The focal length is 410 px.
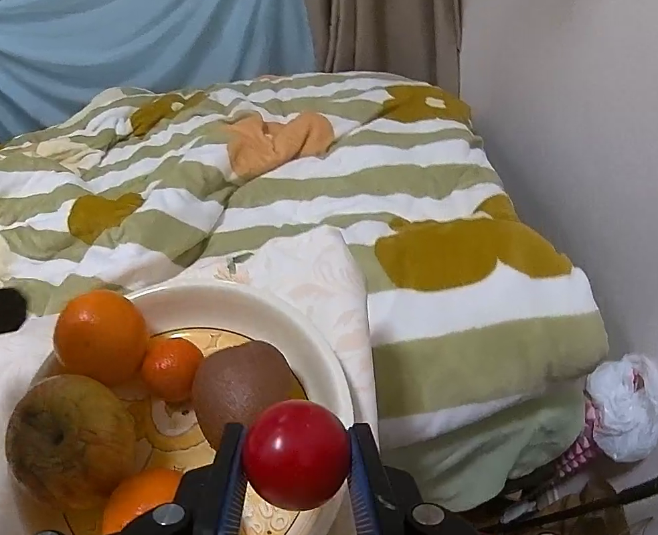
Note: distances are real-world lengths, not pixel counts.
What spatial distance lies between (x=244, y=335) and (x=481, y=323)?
24.6 cm

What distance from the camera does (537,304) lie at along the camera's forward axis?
0.375 metres

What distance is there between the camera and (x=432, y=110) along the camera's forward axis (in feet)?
2.846

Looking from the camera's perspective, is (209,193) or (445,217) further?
(209,193)

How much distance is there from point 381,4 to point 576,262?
921 millimetres

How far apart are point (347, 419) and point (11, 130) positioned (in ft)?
5.783

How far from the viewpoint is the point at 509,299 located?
38.3 centimetres

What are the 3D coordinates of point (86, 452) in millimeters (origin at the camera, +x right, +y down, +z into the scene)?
(-109, 80, 147)

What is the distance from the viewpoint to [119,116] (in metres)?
0.962

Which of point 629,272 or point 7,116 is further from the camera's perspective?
point 7,116

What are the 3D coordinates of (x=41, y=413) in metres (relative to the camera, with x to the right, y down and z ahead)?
(-0.136, 0.064, 0.150)

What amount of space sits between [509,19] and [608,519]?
1005 millimetres

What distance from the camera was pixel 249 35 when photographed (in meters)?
1.227

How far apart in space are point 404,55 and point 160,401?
1289 millimetres

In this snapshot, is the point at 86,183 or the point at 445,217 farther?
the point at 86,183

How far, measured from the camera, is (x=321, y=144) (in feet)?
2.553

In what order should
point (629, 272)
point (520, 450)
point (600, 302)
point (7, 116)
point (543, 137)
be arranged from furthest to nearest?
point (7, 116) → point (543, 137) → point (600, 302) → point (629, 272) → point (520, 450)

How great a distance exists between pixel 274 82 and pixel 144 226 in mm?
691

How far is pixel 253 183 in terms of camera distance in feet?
2.382

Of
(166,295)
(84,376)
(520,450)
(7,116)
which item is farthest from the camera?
(7,116)

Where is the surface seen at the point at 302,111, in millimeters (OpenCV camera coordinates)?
(-52, -352, 877)

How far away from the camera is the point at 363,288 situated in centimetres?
27.4

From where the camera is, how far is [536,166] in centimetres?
80.0
